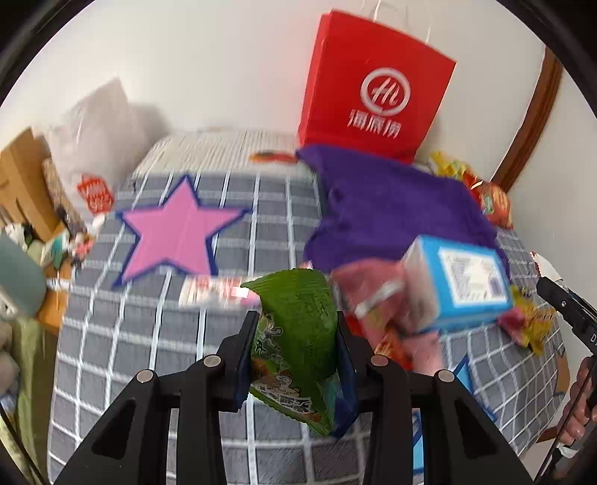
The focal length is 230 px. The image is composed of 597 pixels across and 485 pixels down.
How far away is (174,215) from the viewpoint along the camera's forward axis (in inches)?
9.75

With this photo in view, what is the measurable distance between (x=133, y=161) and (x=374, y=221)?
1.433 feet

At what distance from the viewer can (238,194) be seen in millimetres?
283

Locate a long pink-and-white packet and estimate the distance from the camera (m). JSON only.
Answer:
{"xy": [213, 291], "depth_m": 0.188}

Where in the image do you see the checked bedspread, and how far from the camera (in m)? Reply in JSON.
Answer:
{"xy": [149, 336], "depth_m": 0.164}

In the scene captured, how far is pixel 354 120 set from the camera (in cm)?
31.9

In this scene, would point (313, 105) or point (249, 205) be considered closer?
point (249, 205)

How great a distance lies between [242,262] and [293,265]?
0.169 ft

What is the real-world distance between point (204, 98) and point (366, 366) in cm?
49.8

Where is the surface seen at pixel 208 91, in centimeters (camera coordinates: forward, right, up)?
(33.8, -16.9, 33.0)

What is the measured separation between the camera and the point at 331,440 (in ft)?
0.447

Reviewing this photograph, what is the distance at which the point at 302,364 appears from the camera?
0.088 metres

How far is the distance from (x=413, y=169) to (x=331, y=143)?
161 millimetres

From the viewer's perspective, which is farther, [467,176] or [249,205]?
[467,176]

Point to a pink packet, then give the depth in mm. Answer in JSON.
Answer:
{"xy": [373, 284], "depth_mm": 180}

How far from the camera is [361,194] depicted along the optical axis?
323 mm

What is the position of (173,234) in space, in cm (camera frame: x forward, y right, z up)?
(23.3, -13.6, 2.7)

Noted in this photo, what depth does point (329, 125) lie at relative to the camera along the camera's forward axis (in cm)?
33.0

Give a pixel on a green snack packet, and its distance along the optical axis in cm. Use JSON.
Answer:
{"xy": [295, 299], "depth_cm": 9.5}

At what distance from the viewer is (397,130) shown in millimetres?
324

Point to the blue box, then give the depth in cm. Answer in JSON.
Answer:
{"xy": [463, 284], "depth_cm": 18.3}

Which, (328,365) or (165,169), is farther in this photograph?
(165,169)
